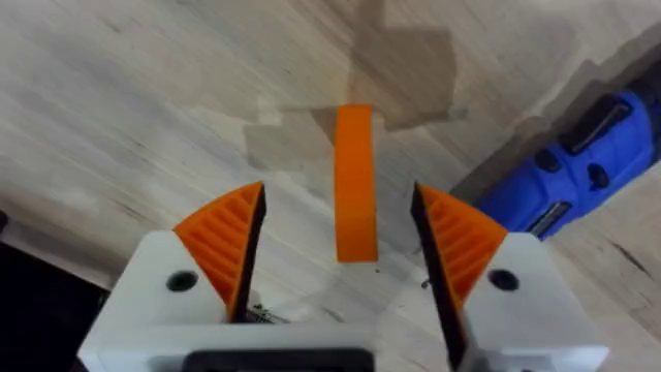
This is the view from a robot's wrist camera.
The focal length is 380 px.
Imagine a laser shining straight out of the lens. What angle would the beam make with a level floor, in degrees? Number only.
52

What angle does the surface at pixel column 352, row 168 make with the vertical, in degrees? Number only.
22

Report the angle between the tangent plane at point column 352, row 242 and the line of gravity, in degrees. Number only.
59

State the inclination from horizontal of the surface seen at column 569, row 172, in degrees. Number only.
33

